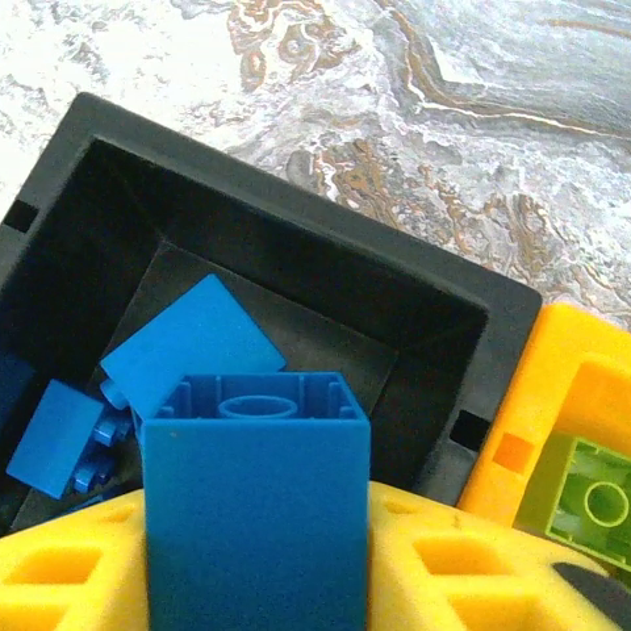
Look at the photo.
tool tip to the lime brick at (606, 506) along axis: 0.046m.
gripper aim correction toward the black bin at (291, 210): 0.008m right, then 0.043m up.
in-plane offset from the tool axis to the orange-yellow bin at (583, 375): 0.076m right, then 0.009m up.
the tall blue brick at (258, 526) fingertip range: 0.024m.
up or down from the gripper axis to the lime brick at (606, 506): Down.
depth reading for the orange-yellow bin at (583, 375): 0.118m.
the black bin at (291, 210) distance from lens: 0.119m.
